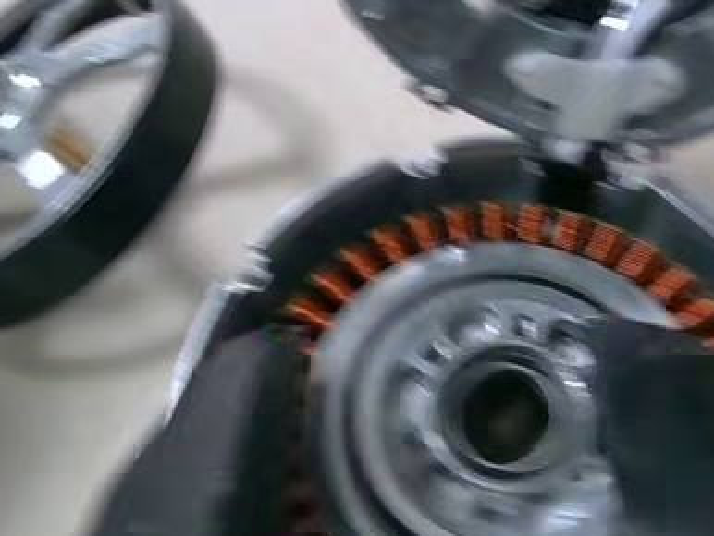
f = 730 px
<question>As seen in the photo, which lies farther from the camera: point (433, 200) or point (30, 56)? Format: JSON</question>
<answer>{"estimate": "point (30, 56)"}</answer>
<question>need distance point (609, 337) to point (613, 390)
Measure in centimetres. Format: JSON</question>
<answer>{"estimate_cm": 1.2}</answer>
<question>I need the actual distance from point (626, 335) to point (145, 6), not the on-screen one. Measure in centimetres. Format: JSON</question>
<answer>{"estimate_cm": 12.1}</answer>
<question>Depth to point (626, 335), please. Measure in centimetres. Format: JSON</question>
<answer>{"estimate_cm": 10.0}</answer>
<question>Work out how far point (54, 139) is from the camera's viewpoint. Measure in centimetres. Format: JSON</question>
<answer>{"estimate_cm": 14.9}</answer>
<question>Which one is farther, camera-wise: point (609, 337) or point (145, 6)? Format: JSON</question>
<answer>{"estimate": "point (145, 6)"}</answer>
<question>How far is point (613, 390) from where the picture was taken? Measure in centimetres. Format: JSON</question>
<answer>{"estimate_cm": 9.2}</answer>
